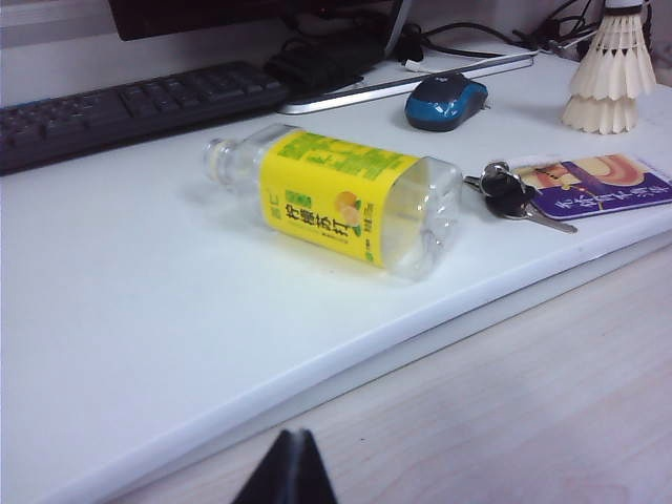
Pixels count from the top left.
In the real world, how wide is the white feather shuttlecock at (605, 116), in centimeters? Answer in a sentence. A gripper closing on the white feather shuttlecock at (605, 116) needs an opening of about 2.6 centimeters.
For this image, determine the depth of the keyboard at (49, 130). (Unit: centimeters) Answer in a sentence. Along the camera's viewing axis, the keyboard at (49, 130) is 40.2 centimeters out.
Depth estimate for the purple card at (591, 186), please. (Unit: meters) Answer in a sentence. In camera coordinates, the purple card at (591, 186) has a depth of 0.329 meters.
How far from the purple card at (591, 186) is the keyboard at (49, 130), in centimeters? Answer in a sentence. The actual distance between the keyboard at (49, 130) and the purple card at (591, 186) is close to 42.7 centimeters.
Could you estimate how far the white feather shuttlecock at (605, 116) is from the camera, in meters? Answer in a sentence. The camera is separated from the white feather shuttlecock at (605, 116) by 0.402 meters.
